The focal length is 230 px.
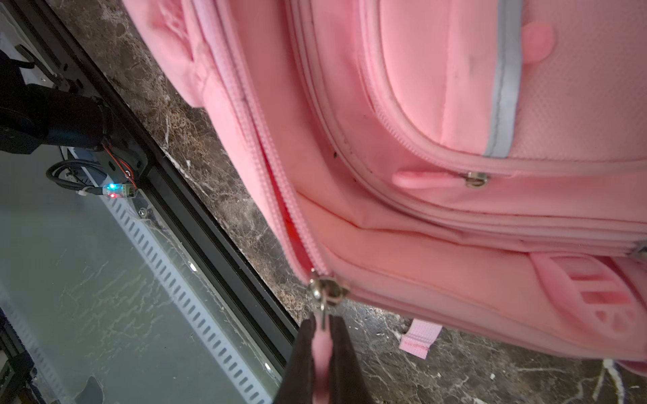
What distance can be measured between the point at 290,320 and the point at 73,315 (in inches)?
15.93

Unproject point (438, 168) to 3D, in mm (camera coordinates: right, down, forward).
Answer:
(60, -15, 118)

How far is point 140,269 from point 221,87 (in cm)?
36.4

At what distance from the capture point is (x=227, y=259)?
0.290 metres

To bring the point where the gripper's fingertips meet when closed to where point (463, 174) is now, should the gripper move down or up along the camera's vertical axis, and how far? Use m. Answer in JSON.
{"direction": "up", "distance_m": 0.063}

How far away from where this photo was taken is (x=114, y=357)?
0.365 m

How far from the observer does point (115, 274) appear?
0.346 m

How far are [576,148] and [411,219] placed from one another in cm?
7.2

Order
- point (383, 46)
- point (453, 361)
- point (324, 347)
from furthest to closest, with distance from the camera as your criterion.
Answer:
point (453, 361) → point (383, 46) → point (324, 347)

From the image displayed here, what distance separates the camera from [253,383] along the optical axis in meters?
0.293

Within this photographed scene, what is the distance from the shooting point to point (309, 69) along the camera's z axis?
0.119 meters

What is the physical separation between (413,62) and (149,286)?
407 mm

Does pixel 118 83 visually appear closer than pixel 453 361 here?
No

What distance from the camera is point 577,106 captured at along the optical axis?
9.0 cm

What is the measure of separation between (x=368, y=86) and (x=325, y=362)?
0.109m

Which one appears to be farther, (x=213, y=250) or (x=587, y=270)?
(x=213, y=250)

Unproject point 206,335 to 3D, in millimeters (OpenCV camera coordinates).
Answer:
(-156, 171, 307)

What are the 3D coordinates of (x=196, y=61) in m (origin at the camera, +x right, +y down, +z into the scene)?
(-0.044, -0.046, 0.080)

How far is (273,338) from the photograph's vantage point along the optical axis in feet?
0.914

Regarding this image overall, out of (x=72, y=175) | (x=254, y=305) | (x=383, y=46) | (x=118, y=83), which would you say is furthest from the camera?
(x=72, y=175)

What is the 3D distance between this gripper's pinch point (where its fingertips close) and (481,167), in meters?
0.098

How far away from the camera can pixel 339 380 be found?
63mm

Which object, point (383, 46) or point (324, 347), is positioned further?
point (383, 46)

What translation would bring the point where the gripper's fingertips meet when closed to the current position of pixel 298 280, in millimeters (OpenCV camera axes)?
(-28, 37, 169)

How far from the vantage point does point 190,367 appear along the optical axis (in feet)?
1.051

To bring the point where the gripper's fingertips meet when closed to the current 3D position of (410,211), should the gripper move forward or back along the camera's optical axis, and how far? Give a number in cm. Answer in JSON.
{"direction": "forward", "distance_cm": 3.3}

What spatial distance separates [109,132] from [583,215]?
1.510ft
